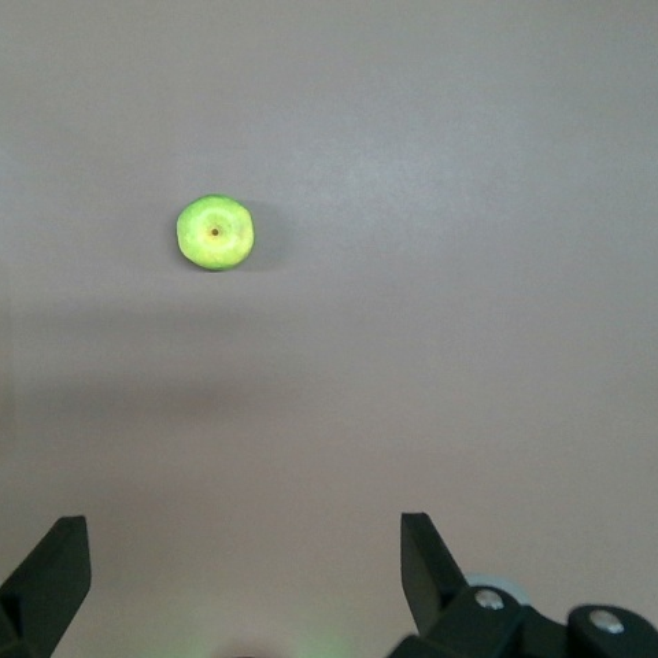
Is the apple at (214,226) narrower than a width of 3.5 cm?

Nope

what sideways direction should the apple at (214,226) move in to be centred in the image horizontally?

Right

